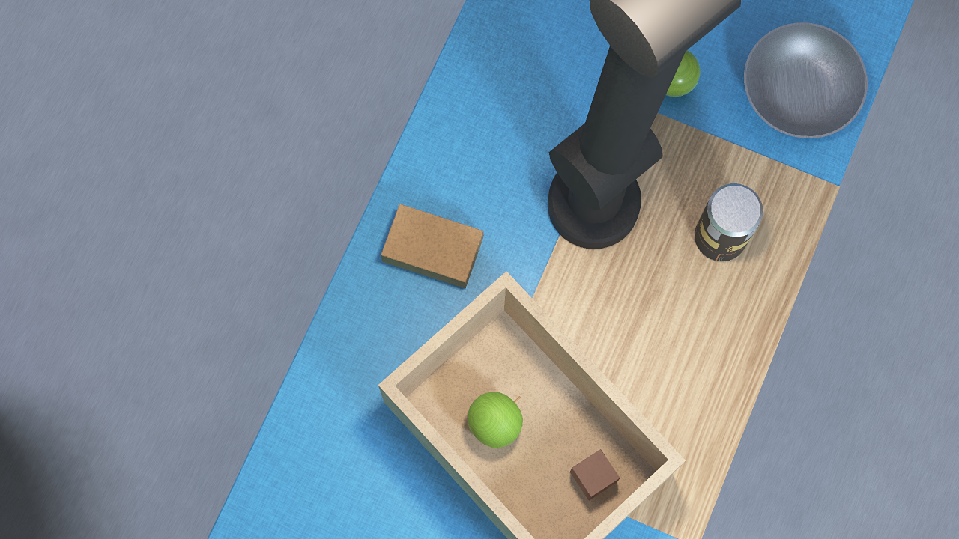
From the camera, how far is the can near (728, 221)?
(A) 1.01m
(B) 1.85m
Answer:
B
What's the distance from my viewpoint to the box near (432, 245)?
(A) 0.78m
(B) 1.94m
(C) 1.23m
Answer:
B
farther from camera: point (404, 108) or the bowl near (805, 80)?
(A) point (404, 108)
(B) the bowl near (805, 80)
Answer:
A
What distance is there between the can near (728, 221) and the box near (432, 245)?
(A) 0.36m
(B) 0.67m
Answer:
A
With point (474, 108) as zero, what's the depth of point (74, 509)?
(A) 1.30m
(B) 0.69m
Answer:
B
